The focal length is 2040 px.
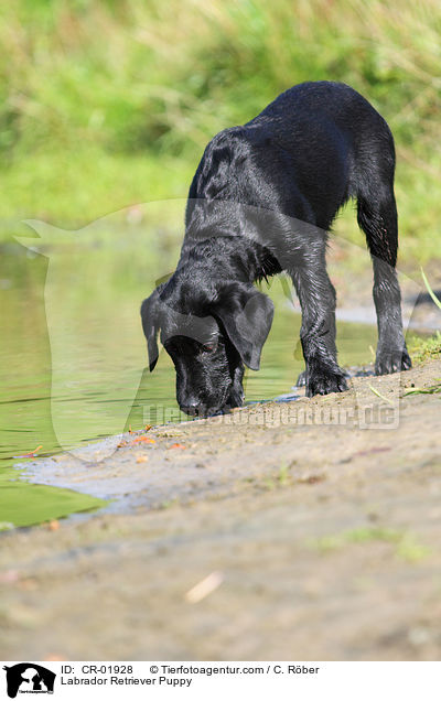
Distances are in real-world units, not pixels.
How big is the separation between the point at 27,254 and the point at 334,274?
716 centimetres

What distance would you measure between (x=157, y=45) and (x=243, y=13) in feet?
7.45

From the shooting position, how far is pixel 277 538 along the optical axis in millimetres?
4645

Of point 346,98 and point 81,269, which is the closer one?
point 346,98

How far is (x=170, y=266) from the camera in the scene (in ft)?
61.4

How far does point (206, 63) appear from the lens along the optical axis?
79.0 ft

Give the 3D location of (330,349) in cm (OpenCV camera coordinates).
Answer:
(49, 0, 920)

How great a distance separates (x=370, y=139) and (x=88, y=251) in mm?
11685

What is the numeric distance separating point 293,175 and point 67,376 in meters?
2.04

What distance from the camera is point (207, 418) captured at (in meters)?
8.61

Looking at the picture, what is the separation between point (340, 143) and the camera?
10422 mm

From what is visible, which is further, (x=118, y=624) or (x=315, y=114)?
(x=315, y=114)

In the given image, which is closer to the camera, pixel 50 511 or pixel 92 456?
pixel 50 511

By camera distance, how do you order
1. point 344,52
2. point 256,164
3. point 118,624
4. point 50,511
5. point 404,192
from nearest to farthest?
point 118,624 → point 50,511 → point 256,164 → point 404,192 → point 344,52

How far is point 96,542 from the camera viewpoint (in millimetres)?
5082

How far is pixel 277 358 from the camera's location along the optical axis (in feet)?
38.1

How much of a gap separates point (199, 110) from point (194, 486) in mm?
17358

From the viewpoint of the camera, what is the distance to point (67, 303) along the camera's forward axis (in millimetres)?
15914

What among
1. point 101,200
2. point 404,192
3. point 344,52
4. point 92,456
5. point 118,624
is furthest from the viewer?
point 101,200

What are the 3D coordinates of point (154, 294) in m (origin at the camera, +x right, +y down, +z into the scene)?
(-0.28, -0.24, 8.77)

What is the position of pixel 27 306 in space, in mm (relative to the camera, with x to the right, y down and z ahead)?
(-1490, -335, 15727)

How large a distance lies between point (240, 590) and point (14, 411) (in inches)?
218

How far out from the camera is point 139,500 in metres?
6.17
